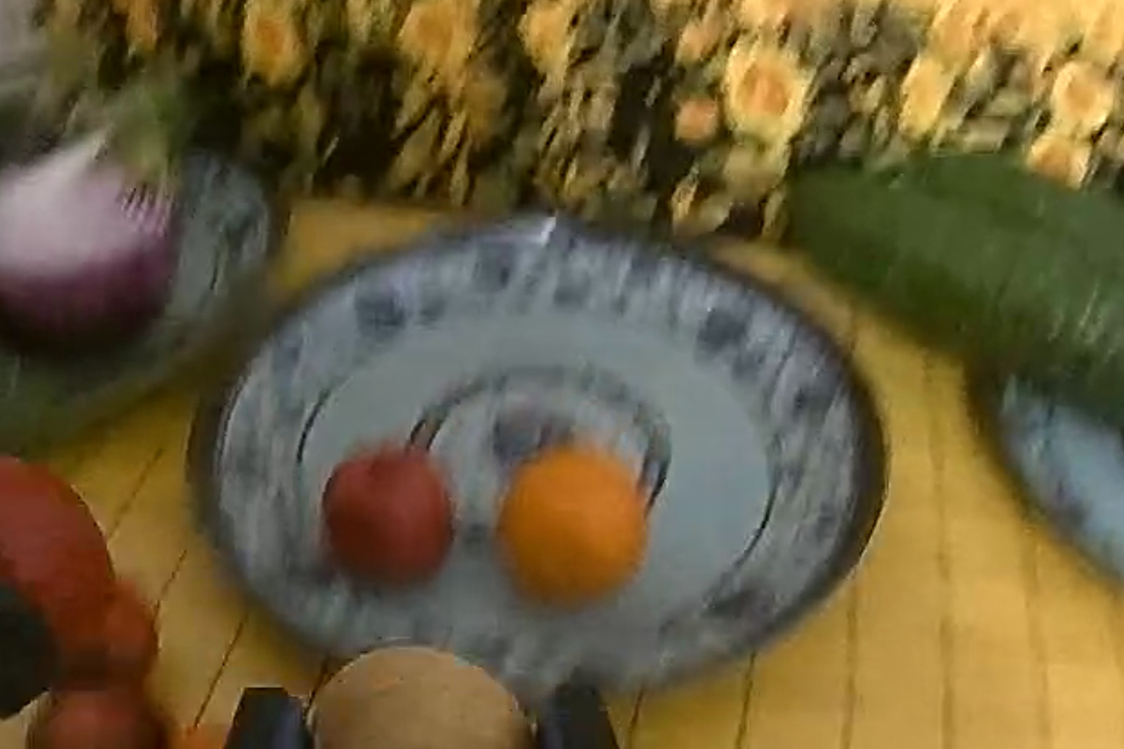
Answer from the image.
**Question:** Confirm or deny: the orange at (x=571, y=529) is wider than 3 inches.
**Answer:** No.

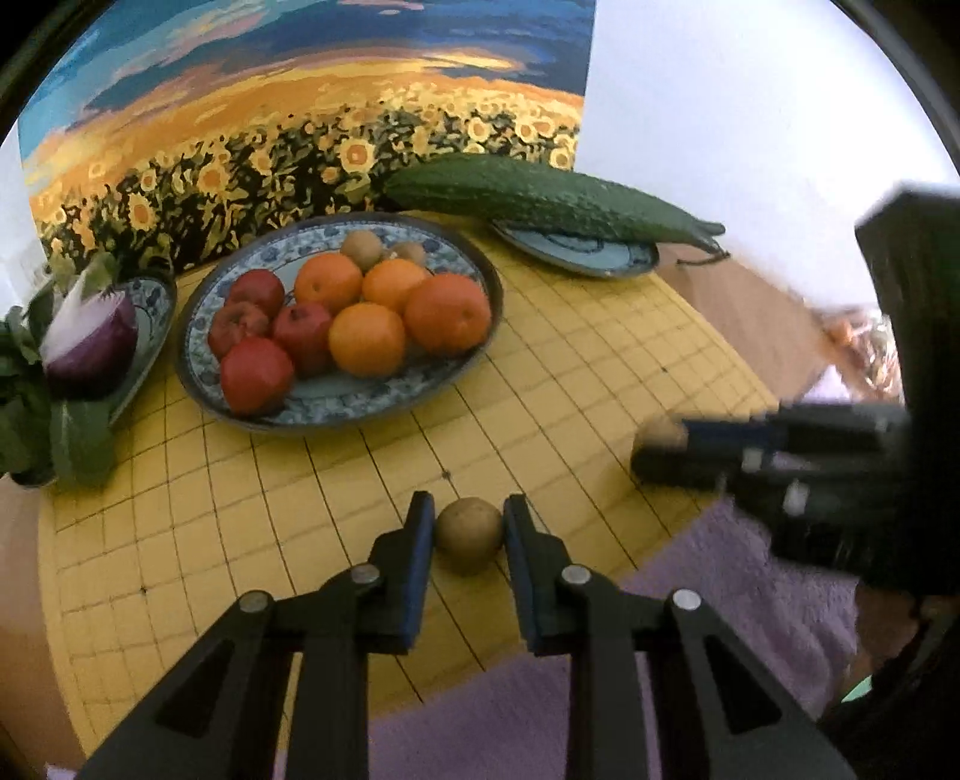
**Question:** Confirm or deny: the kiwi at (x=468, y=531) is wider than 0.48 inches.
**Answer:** Yes.

